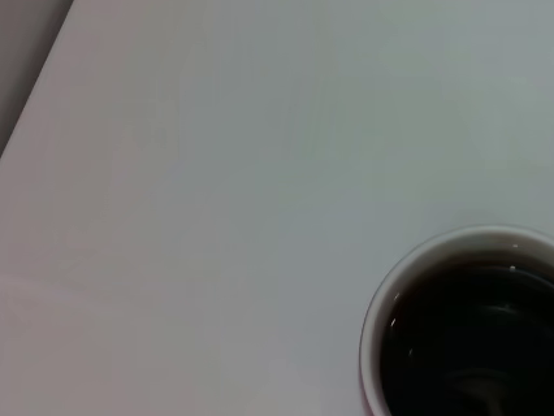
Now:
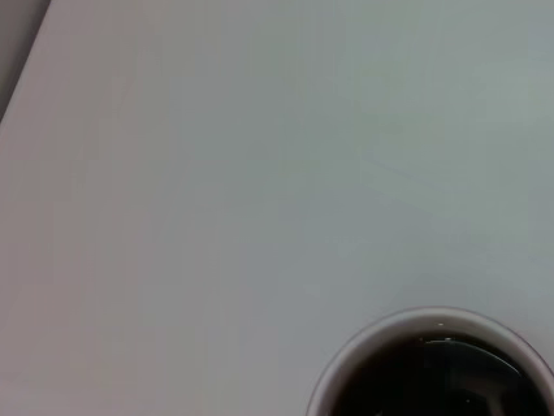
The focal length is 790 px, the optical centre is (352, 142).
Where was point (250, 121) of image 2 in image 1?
[306, 50]
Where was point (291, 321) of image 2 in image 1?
[341, 247]
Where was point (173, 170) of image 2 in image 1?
[228, 95]
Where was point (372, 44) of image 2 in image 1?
out of view
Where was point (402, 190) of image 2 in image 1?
[457, 125]
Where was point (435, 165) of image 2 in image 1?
[491, 103]
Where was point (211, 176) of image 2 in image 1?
[265, 102]
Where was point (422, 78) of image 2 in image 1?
[482, 15]
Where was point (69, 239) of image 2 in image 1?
[123, 156]
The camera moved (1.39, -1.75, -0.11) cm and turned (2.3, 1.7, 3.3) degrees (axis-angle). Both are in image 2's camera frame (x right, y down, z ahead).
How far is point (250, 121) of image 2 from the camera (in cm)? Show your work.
Match in image 1: (306, 50)
Lens distortion: small
Corrected for the turn = (306, 50) rotated by (-2.3, -1.7, -3.3) degrees = (278, 85)
Shift in y = 85 − 121 = -36 px
Pixels from centre = 85 − 142 = -57 px
Depth = (focal length × move down − pixels from centre × move ahead) ÷ shift = (790 × (-1.75) − (-57) × (-0.11)) ÷ (-36) = (-1382.5 − 6.27) ÷ (-36) = -1388.77 ÷ (-36) = 38.6 cm
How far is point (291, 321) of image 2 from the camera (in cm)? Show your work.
Match in image 1: (341, 247)
Lens distortion: small
Corrected for the turn = (341, 247) rotated by (-2.3, -1.7, -3.3) degrees = (324, 281)
Shift in y = 281 − 321 = -40 px
Pixels from centre = 281 − 142 = 139 px
Depth = (focal length × move down − pixels from centre × move ahead) ÷ shift = (790 × (-1.75) − 139 × (-0.11)) ÷ (-40) = (-1382.5 − (-15.29)) ÷ (-40) = -1367.21 ÷ (-40) = 34.2 cm
